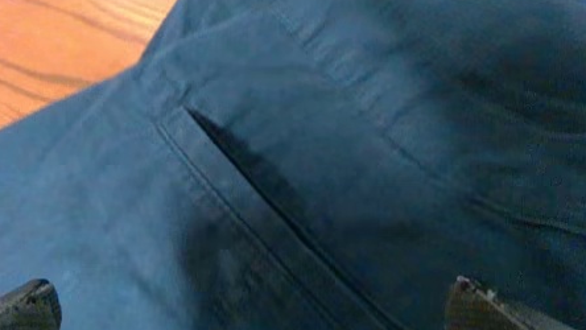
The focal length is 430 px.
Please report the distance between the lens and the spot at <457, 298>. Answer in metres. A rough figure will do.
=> about 0.10 m
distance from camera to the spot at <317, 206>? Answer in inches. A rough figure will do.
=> about 6 in
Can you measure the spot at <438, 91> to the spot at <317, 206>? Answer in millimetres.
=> about 65 mm
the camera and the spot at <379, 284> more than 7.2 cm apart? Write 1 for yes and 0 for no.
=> 1
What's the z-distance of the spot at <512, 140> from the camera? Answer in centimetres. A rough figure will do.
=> about 16 cm
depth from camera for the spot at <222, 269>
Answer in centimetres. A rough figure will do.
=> about 15 cm
